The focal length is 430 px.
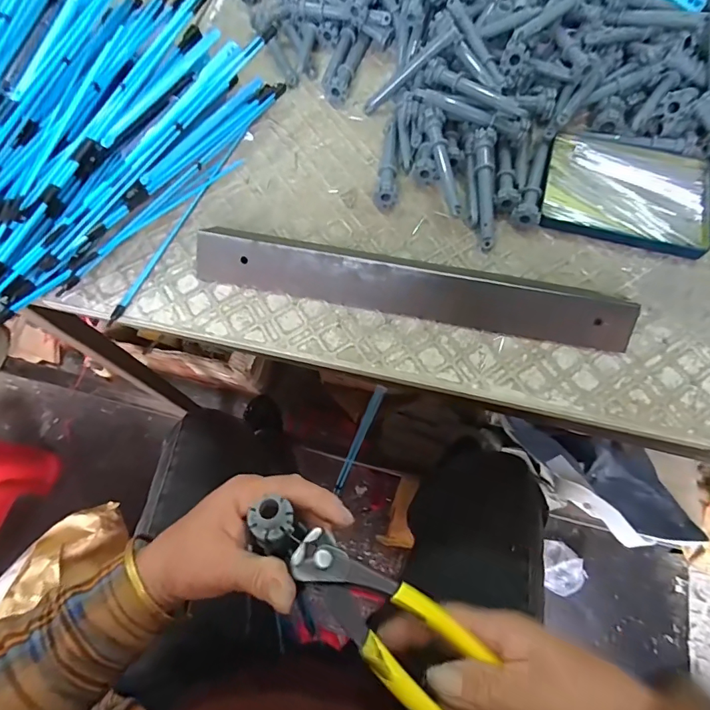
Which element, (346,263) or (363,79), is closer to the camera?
(346,263)

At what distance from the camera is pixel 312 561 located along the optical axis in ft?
0.796

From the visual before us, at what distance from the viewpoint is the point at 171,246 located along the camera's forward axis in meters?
0.345

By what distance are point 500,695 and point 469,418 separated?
78.3 centimetres

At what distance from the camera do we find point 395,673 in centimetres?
22.8

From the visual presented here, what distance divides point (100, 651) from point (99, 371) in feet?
2.758

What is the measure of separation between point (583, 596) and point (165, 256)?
1047 mm

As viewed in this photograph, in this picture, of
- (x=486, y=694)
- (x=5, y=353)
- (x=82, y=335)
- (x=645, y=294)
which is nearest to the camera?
(x=486, y=694)

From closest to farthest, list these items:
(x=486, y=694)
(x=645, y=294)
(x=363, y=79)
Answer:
(x=486, y=694) < (x=645, y=294) < (x=363, y=79)

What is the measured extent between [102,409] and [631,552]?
128.6 cm

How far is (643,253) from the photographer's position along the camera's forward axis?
0.338 meters

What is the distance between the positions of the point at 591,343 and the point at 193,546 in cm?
29.9

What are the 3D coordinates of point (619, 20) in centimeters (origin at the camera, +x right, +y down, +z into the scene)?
(22.5, -28.5, 36.8)

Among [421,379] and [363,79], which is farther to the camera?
[363,79]

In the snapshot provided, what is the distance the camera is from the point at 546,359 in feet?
1.010

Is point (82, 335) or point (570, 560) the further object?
point (570, 560)

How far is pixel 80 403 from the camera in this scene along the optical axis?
1088 millimetres

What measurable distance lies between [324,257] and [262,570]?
20.5cm

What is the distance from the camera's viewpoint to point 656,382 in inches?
11.82

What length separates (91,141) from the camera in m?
0.299

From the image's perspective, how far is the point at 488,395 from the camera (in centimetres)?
29.9

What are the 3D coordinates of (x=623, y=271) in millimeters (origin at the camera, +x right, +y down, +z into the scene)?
(206, -64, 332)

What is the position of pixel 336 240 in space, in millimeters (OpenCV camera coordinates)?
(-15, -92, 348)
